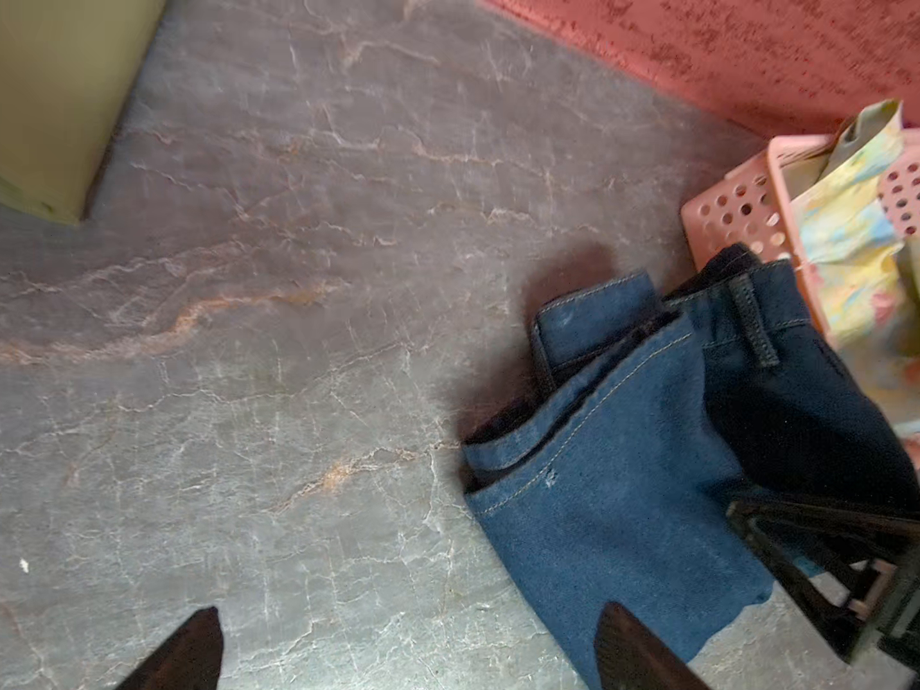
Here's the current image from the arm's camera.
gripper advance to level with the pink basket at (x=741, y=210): 30.8 centimeters
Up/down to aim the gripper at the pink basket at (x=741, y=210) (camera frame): up
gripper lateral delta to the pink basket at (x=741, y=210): right: 26.9 centimeters
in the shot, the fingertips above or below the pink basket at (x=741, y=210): below
